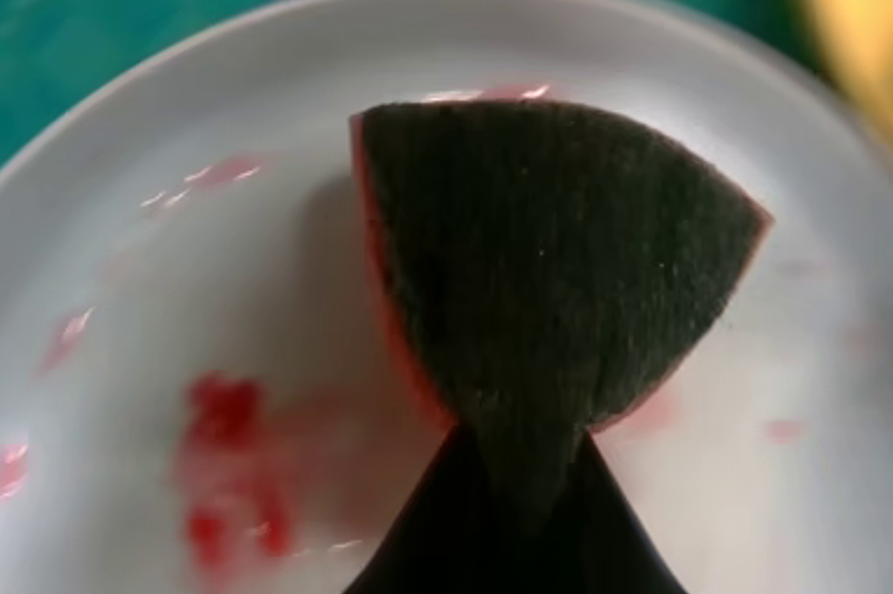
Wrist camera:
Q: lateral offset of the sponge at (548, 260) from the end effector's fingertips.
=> Right: 0.4cm
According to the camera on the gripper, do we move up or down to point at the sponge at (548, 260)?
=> Up
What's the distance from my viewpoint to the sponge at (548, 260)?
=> About 8.4cm
